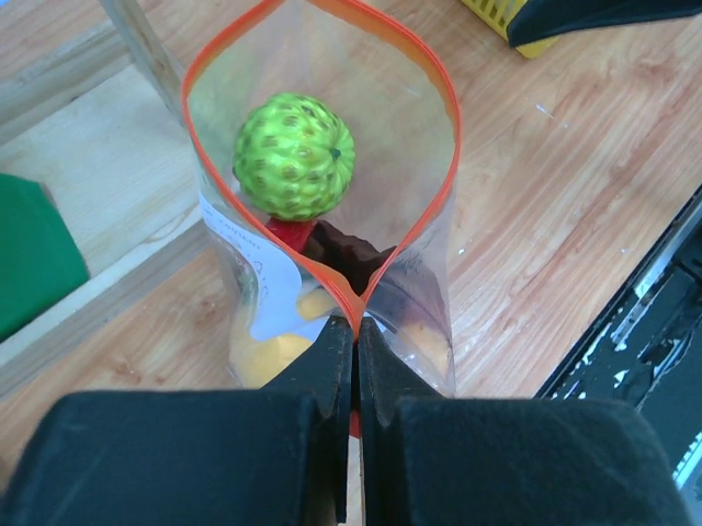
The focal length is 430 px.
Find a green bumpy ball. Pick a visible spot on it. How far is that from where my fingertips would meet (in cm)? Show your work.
Where the fingertips would meet: at (355, 320), depth ~ 14.9 cm
Green bumpy ball: at (293, 150), depth ~ 23.4 cm
Forward = object depth - fingertip depth = 23.4 - 14.9 = 8.5 cm
Right of the fingertips ~ -3.5 cm
Down from the fingertips ~ -8.2 cm
Total distance = sqrt(forward**2 + right**2 + down**2) = sqrt(8.5**2 + (-3.5)**2 + (-8.2)**2) = 12.3 cm
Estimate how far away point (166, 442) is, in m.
0.032
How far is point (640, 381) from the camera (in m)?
0.394
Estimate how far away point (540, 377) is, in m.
0.394
